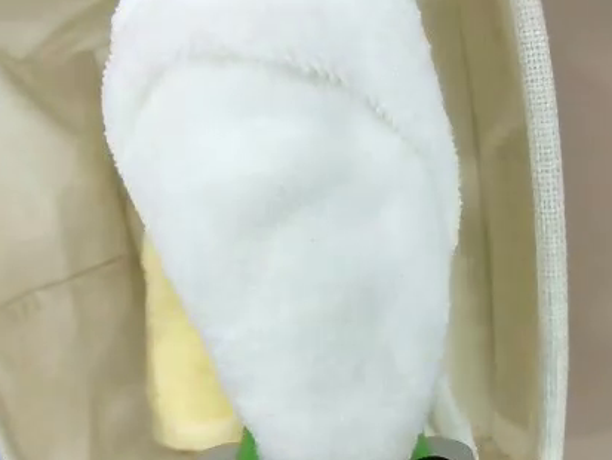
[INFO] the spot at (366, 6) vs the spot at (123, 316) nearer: the spot at (366, 6)
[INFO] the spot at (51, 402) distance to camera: 9.2 inches
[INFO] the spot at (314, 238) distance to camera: 3.4 inches
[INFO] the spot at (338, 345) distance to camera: 3.6 inches
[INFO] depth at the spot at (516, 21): 4.6 inches
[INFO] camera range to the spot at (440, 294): 3.9 inches
